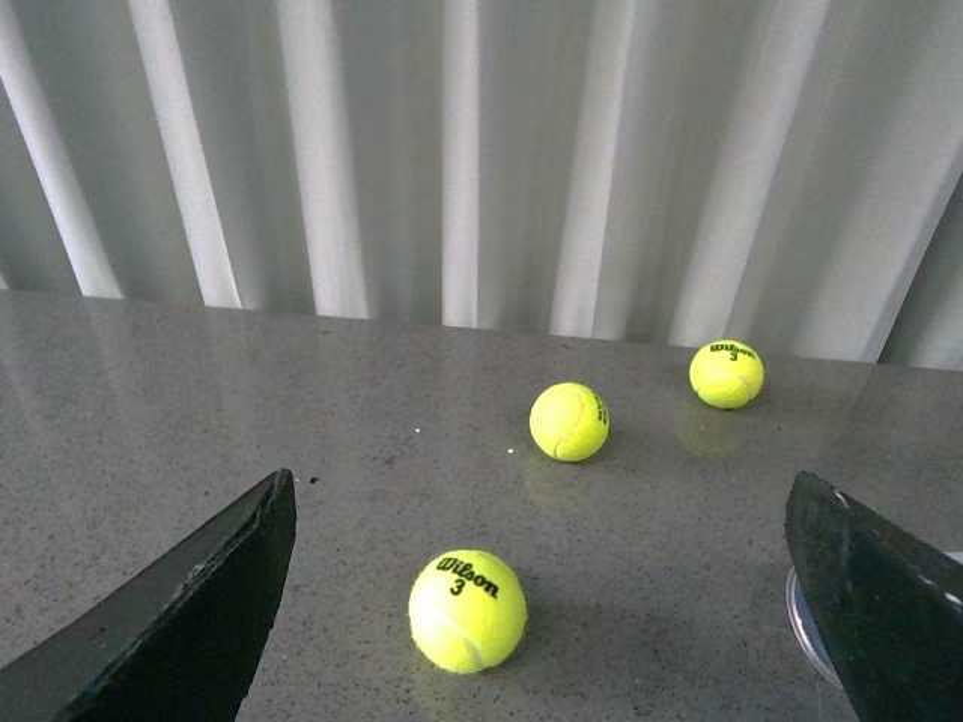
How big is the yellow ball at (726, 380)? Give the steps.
Real size: about 6.6 cm
Edge pixels: (726, 340), (726, 408)
Apparent size = 408 - 340 = 68 px
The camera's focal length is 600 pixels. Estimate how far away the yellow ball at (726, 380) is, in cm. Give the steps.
Distance = focal length * real size / apparent size = 600 * 6.6 / 68 = 58.2 cm
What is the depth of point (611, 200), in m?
0.62
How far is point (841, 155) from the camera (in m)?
0.59
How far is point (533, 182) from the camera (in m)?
0.63
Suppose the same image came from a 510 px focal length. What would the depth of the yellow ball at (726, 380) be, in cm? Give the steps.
Distance = focal length * real size / apparent size = 510 * 6.6 / 68 = 49.5 cm
